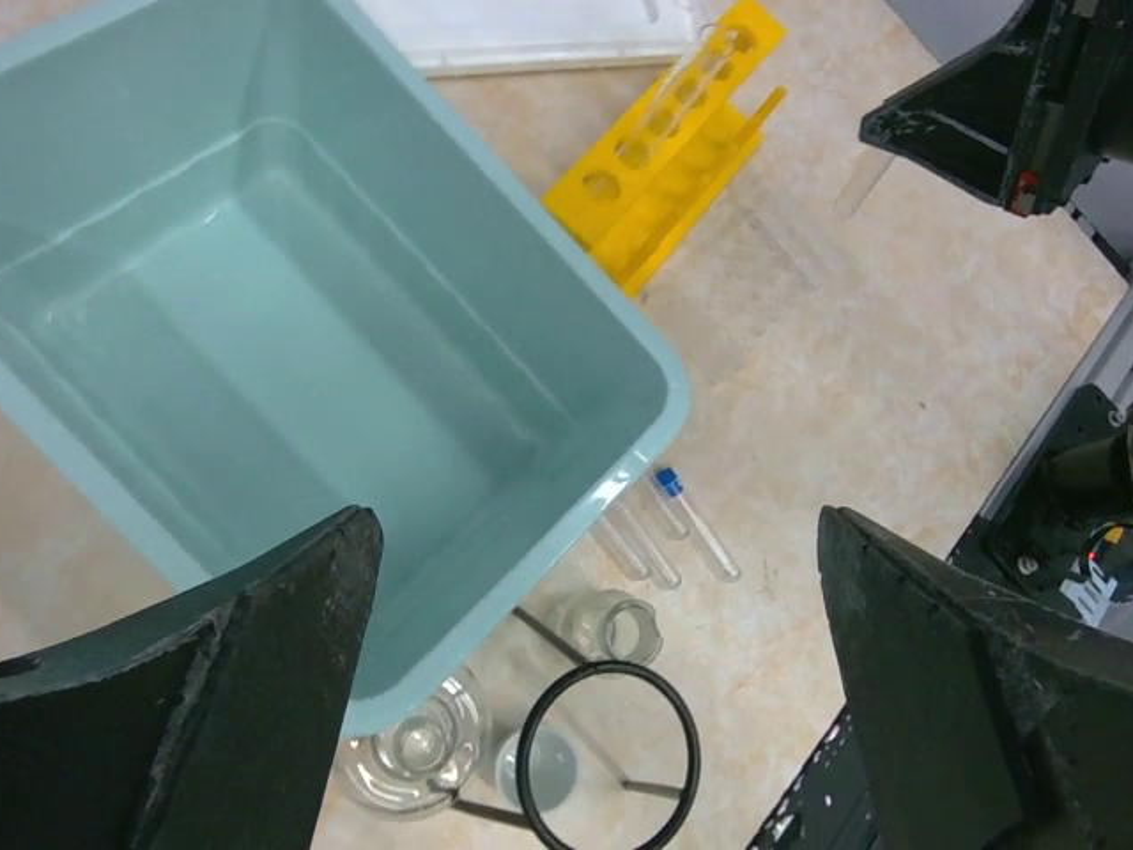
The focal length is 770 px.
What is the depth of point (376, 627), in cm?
39.7
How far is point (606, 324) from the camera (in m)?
0.353
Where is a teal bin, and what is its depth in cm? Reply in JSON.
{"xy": [172, 204], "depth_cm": 41.1}
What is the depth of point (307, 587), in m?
0.112
